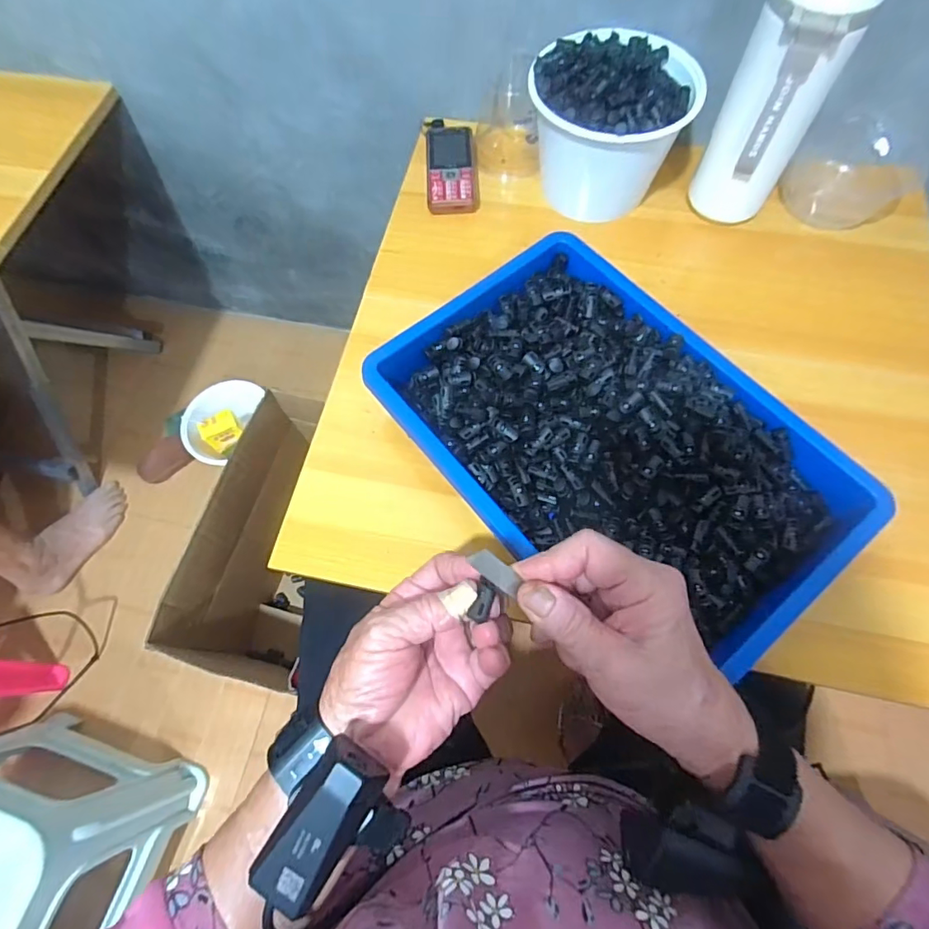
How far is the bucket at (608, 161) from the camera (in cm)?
54.4
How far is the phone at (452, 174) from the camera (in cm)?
60.4
